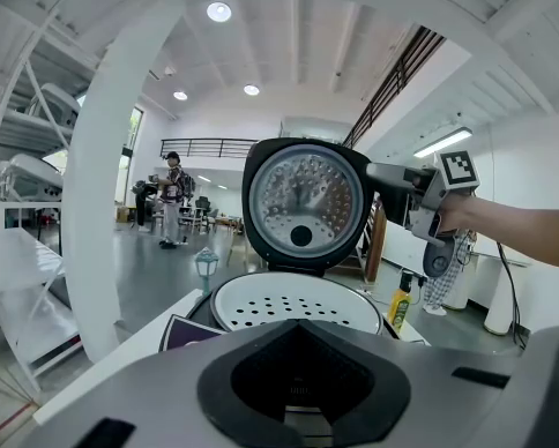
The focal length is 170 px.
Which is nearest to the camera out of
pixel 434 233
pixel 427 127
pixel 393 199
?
pixel 434 233

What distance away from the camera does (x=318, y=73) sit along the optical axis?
5.314 m

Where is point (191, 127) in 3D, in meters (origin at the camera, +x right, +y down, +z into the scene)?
(-3.730, -4.056, 6.524)

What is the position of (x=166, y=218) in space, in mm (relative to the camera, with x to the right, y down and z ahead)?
(-2030, -111, 2895)

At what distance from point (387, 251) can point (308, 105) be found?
239.12 inches

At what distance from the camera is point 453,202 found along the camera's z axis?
19.2 centimetres

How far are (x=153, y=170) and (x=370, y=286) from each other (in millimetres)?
8360

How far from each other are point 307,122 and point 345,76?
90.45 inches

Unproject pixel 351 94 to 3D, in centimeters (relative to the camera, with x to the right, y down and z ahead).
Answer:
(281.2, -532.4, 585.5)

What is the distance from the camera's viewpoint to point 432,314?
5.170 ft

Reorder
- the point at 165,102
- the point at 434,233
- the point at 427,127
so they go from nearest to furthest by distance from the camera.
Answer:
the point at 434,233
the point at 427,127
the point at 165,102

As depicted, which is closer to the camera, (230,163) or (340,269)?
(340,269)

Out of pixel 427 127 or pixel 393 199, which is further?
pixel 427 127

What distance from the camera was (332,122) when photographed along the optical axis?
20.616 feet

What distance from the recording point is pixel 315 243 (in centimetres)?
30.7

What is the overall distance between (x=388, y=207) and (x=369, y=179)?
0.071 m

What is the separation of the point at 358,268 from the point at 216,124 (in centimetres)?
723.8

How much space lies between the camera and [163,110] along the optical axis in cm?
586.5

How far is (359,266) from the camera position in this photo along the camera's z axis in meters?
2.718

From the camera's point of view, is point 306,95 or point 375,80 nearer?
point 375,80

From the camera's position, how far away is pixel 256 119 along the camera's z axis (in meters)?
6.408

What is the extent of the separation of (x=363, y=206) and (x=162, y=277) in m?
2.335

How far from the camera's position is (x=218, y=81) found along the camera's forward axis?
5.669 metres
